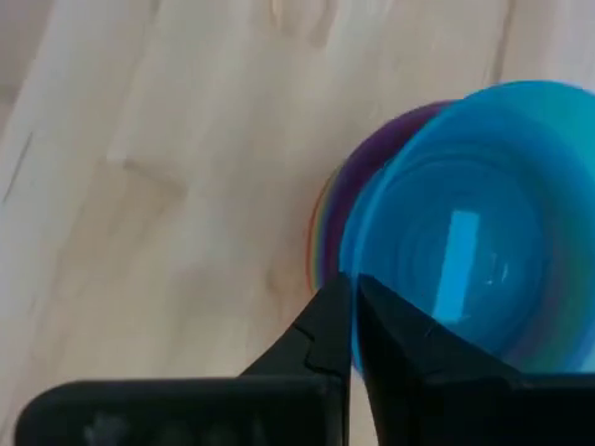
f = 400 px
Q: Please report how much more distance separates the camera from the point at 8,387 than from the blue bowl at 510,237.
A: Approx. 2.3 inches.
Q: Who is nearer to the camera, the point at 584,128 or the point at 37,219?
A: The point at 584,128.
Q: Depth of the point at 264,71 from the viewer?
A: Approx. 8.7 inches.
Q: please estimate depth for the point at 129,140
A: Approx. 8.3 inches.
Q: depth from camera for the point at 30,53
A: Approx. 8.2 inches.
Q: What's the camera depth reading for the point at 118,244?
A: Approx. 8.1 inches.
